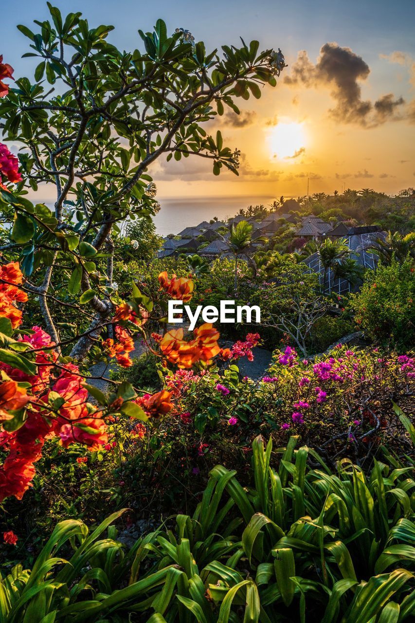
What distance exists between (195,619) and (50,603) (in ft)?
2.03

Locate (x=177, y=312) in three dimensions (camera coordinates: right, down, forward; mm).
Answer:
(-152, 4, 1697)

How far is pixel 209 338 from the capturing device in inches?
38.4

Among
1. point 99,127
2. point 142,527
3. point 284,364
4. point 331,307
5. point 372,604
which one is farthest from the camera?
point 331,307

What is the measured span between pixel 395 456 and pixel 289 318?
7.52 m

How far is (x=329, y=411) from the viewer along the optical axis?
102 inches

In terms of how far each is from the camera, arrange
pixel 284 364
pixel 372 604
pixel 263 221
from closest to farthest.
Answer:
pixel 372 604 → pixel 284 364 → pixel 263 221

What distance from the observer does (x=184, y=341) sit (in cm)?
100

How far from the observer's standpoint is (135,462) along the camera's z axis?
7.97 ft

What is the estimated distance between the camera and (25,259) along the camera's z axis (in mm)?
908

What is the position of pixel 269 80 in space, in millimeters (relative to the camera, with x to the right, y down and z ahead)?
(283, -1058, 1514)

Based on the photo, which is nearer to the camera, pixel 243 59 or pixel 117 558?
pixel 243 59

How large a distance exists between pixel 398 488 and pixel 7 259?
3031 mm

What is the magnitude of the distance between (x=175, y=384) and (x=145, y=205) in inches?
56.2

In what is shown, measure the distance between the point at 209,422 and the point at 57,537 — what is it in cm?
109

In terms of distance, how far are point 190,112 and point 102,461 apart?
8.48 ft

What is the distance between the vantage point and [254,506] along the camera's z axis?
1879 mm

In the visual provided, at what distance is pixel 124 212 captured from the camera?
2.19 metres

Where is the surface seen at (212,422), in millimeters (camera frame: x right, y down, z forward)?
(33, 764, 2270)

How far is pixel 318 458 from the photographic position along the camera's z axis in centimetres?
214

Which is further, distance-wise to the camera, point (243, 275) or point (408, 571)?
point (243, 275)

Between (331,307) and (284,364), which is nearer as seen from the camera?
(284,364)

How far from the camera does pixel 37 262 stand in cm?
106
